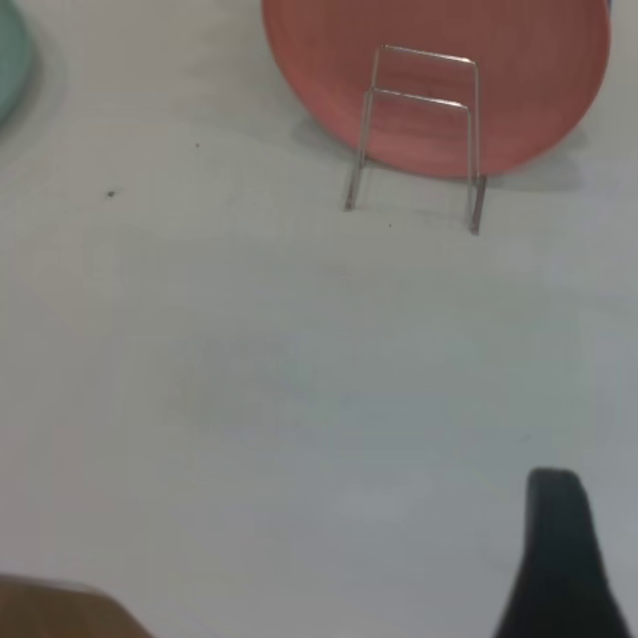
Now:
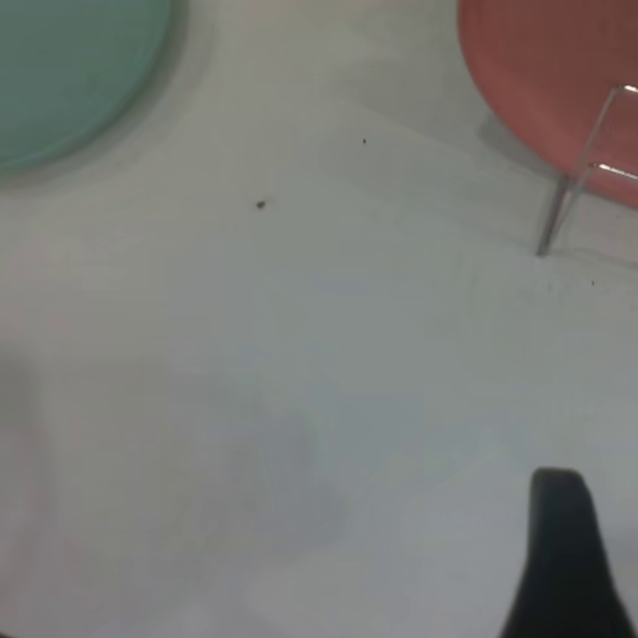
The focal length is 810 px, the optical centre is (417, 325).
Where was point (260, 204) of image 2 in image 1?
[111, 193]
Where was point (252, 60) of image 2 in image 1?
[98, 96]
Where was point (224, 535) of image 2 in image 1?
[94, 442]
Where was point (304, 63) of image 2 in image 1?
[143, 96]
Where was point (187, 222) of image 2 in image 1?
[45, 211]
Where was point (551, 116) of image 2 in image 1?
[343, 107]
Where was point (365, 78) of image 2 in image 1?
[194, 103]
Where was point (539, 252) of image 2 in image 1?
[347, 207]
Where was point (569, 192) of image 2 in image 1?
[364, 168]
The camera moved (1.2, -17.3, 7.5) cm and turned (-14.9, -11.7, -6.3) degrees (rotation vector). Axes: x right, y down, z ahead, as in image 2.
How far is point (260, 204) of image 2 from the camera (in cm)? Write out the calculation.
In image 1: (111, 193)
Lens distortion: small
With the camera's turn undone = (111, 193) rotated by (14.9, 11.7, 6.3) degrees = (300, -50)
Parallax in y = -50 - 204 = -254 px
Pixels from centre = -50 - 325 = -375 px
Depth = (focal length * move down - pixels from centre * move ahead) / parallax = (810 * (-17.3) - (-375) * 7.5) / (-254) = (-14013 - (-2812.5)) / (-254) = -11200.5 / (-254) = 44.1 cm
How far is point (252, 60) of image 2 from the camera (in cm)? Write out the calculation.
In image 1: (98, 96)
Lens distortion: small
With the camera's turn undone = (98, 96) rotated by (14.9, 11.7, 6.3) degrees = (292, -162)
Parallax in y = -162 - 60 = -222 px
Pixels from centre = -162 - 325 = -487 px
Depth = (focal length * move down - pixels from centre * move ahead) / parallax = (810 * (-17.3) - (-487) * 7.5) / (-222) = (-14013 - (-3652.5)) / (-222) = -10360.5 / (-222) = 46.7 cm
